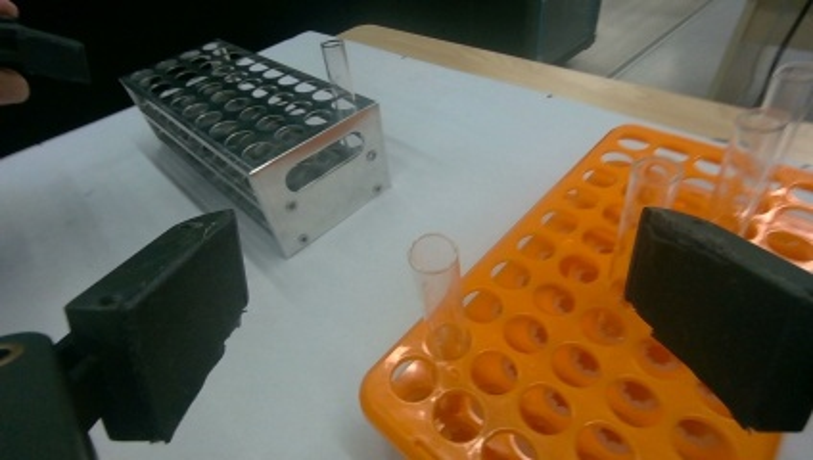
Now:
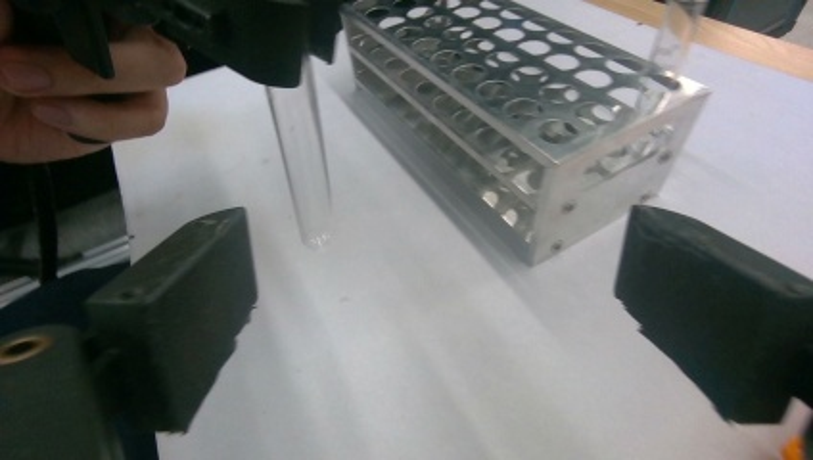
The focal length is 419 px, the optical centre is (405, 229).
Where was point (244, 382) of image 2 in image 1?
hidden
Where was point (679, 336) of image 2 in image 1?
on the gripper
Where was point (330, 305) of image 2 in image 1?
hidden
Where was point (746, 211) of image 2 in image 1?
[451, 185]
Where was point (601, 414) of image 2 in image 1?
[321, 352]
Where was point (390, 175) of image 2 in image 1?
[182, 213]
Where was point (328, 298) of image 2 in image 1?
hidden
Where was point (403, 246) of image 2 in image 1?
hidden
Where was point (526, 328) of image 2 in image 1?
[275, 306]
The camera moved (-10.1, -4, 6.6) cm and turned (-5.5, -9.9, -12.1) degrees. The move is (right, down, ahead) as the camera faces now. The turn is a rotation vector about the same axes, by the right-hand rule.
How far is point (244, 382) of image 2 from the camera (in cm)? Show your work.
In image 1: hidden, so can't triangulate
Depth by eye ~ 20.3 cm
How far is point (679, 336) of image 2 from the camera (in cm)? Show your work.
In image 1: it moves with the camera, so can't triangulate
Depth by eye ~ 7.5 cm
